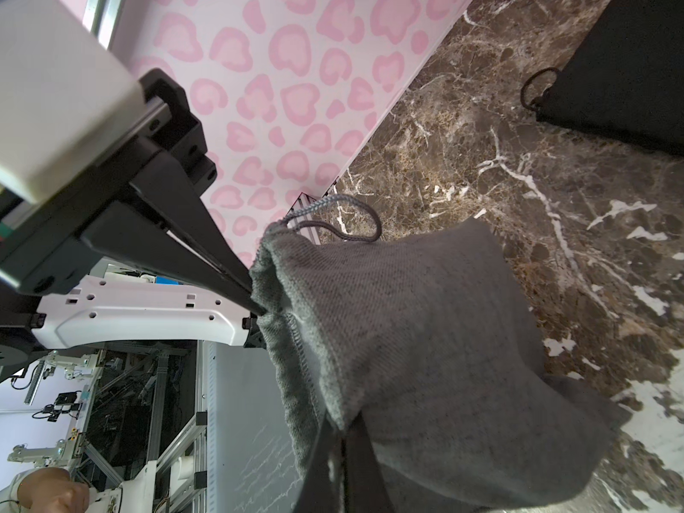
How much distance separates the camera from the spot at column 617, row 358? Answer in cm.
22.3 centimetres

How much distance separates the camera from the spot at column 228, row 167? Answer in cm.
57.5 centimetres

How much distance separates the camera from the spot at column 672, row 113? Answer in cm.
22.7 centimetres

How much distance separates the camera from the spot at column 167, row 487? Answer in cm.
77.5 centimetres

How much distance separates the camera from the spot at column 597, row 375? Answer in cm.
22.9 centimetres

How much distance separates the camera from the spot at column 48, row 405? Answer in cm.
257.7 centimetres

